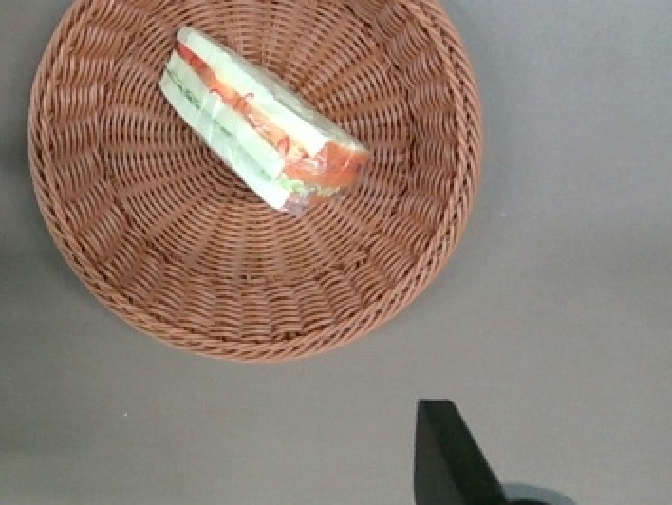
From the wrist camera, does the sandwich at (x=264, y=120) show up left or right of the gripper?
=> Right.
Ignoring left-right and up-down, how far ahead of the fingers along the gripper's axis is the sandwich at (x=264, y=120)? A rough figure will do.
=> 27 cm.
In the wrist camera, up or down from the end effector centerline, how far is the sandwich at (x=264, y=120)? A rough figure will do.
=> Up 4 cm.
